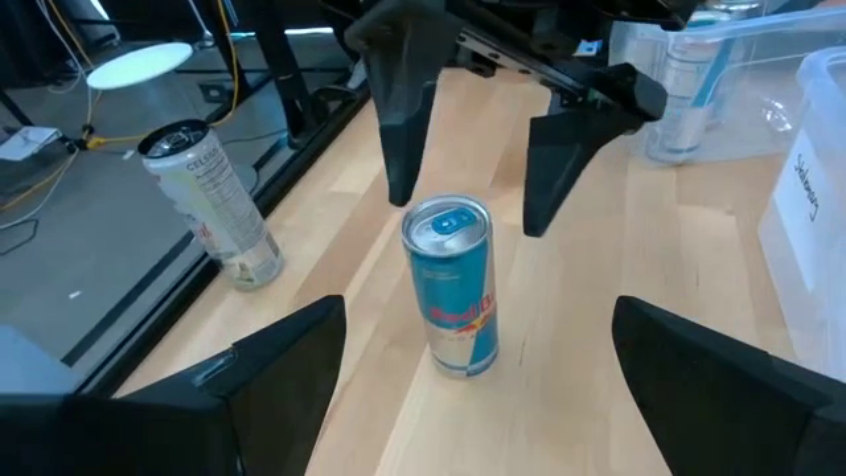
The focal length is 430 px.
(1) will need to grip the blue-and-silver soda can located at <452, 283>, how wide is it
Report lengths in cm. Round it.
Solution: Roughly 5 centimeters.
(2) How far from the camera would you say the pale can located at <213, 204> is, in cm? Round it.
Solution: Approximately 34 centimeters.
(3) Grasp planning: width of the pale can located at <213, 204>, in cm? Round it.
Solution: Approximately 5 centimeters.
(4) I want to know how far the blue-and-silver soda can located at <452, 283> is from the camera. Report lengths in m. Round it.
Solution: Roughly 0.24 meters from the viewpoint.
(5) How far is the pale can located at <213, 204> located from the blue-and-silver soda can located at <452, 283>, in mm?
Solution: Estimated: 220 millimeters.
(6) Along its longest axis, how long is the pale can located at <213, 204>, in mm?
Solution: Probably 160 millimeters.
